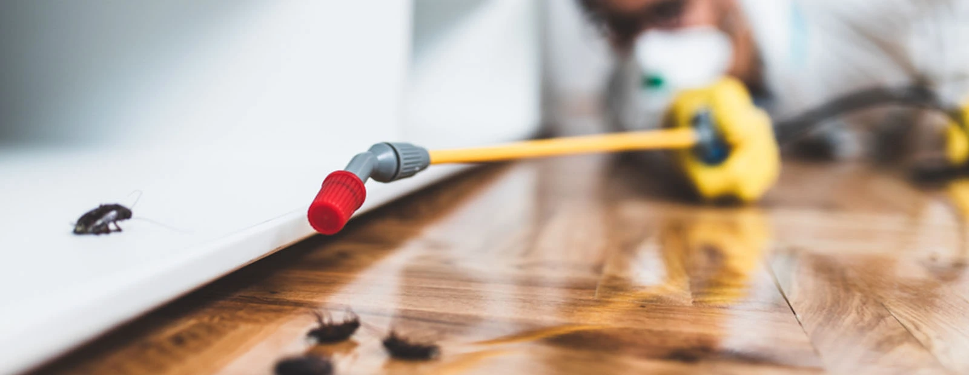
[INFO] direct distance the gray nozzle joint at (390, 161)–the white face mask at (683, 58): 0.608 m
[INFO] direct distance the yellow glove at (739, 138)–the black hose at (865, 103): 0.350 m
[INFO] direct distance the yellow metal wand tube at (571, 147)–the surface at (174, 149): 0.277 m
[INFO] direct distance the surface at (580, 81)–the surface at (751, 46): 0.218 m
